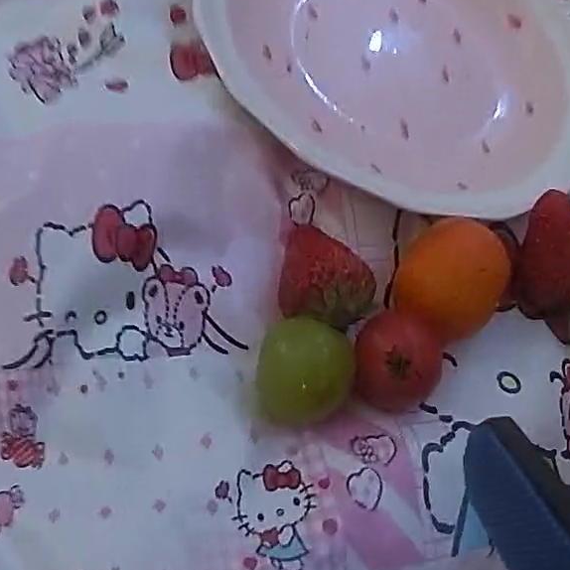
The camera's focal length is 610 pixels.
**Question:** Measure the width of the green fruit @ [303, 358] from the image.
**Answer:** 3.0 cm.

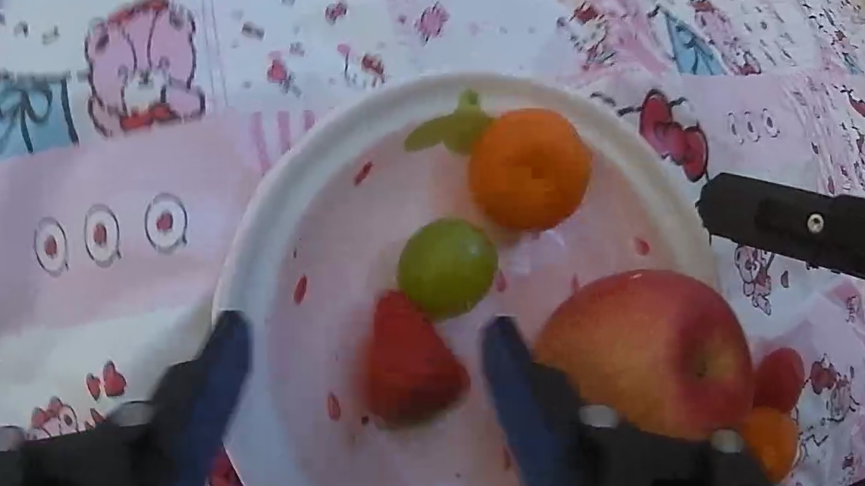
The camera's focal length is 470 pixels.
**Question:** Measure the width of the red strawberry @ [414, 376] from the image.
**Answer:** 2.8 cm.

